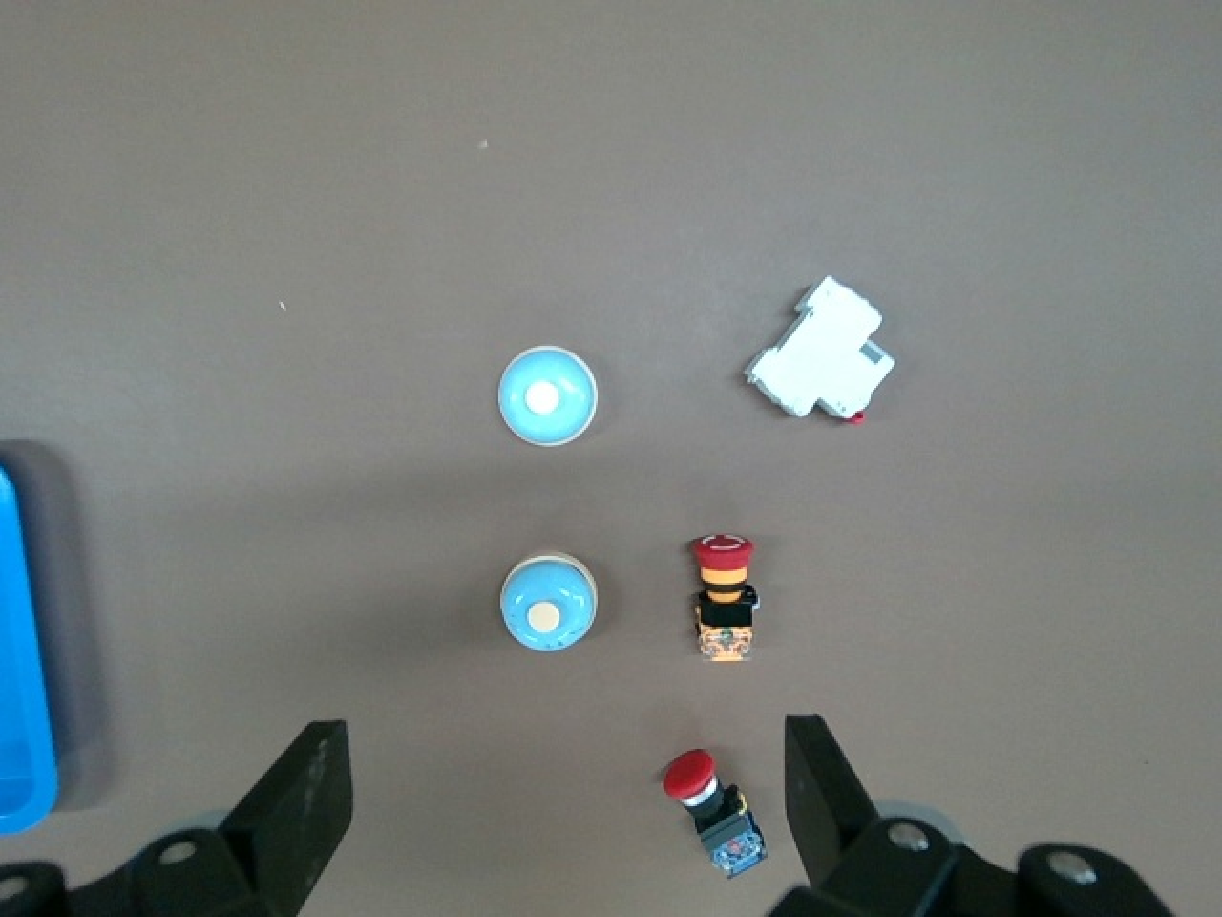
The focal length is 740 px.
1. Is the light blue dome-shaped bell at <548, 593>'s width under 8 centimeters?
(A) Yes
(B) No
(A) Yes
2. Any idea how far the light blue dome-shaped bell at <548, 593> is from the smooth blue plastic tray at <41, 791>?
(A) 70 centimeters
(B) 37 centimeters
(B) 37 centimeters
